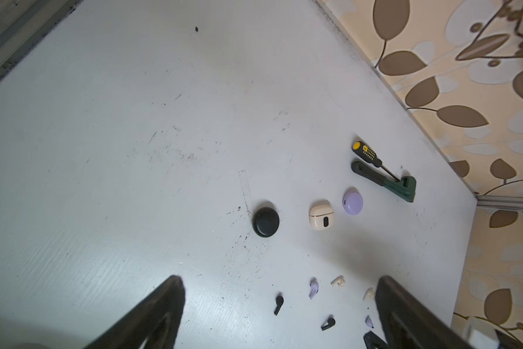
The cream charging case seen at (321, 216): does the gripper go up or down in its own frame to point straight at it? down
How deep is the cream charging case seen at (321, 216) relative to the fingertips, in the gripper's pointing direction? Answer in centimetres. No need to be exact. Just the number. 25
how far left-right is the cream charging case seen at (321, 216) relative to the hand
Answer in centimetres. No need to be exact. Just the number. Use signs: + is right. 8
